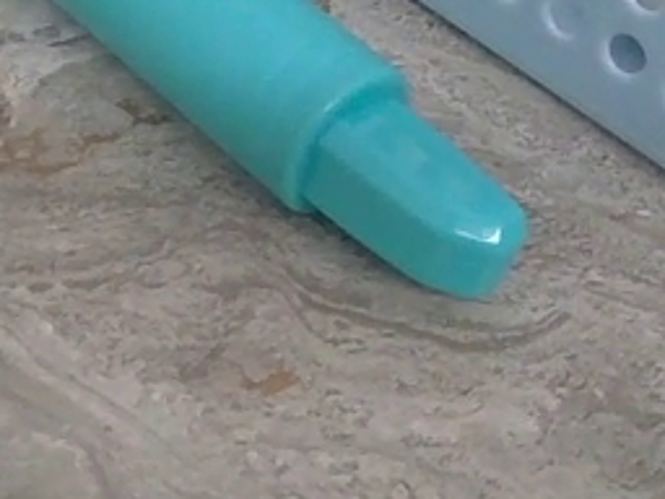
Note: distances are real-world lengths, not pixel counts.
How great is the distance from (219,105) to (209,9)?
0.019m

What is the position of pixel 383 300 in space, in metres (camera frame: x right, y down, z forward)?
(0.009, 0.009, 0.187)

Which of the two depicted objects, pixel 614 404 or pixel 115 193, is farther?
pixel 115 193

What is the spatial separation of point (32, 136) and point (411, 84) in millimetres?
81

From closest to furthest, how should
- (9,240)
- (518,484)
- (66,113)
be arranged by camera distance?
(518,484) < (9,240) < (66,113)

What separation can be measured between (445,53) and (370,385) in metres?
0.088

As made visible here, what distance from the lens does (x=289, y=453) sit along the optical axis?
0.547ft

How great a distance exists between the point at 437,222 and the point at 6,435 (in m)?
0.080

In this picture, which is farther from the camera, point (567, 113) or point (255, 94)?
point (567, 113)

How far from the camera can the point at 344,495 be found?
0.163 m

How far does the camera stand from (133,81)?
218 mm

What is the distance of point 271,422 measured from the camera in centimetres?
17.0

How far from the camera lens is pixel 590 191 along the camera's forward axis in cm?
20.6

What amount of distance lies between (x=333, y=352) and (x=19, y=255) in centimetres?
6.2

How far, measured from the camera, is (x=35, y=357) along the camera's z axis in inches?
6.89

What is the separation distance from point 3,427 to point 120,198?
0.171 ft

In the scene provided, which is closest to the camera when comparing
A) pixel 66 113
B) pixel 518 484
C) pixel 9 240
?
pixel 518 484

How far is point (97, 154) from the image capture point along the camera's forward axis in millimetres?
204

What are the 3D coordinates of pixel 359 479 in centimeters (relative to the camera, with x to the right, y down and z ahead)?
(0.4, 3.7, 16.5)

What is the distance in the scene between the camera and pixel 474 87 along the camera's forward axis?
223 millimetres

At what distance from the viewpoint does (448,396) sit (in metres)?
0.175

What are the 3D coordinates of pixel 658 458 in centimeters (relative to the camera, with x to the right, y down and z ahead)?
(5.4, 3.5, 17.0)
